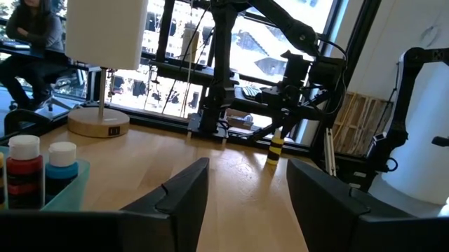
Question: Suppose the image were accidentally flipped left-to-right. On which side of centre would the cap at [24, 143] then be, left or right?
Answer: right

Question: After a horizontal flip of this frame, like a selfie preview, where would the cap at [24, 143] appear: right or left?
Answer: right

